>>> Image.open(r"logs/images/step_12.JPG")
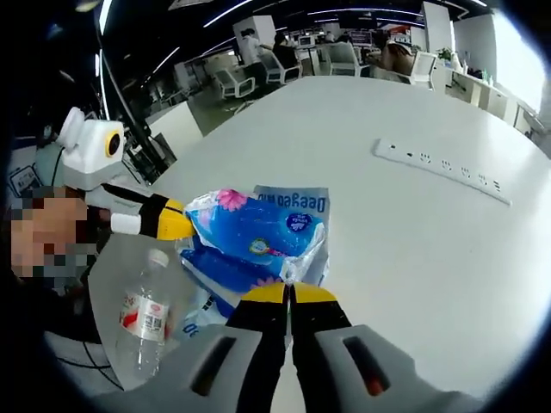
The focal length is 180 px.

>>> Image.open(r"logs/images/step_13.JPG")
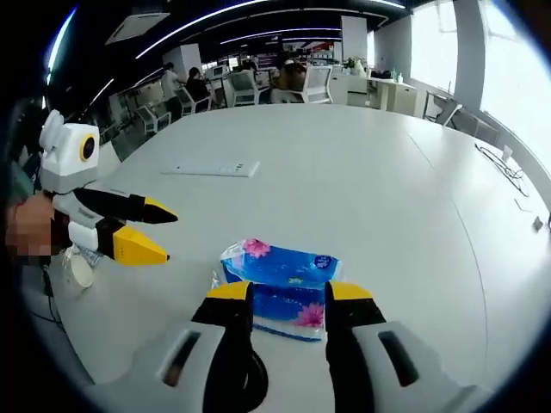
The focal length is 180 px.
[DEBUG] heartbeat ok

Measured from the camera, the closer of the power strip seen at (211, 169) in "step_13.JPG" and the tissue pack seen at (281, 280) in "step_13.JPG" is the tissue pack.
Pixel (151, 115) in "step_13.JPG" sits 2.18 m from the camera.
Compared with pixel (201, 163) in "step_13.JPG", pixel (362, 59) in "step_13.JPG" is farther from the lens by 1.82 m.
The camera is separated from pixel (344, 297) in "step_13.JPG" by 0.08 m.
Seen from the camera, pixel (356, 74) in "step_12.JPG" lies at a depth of 1.74 m.
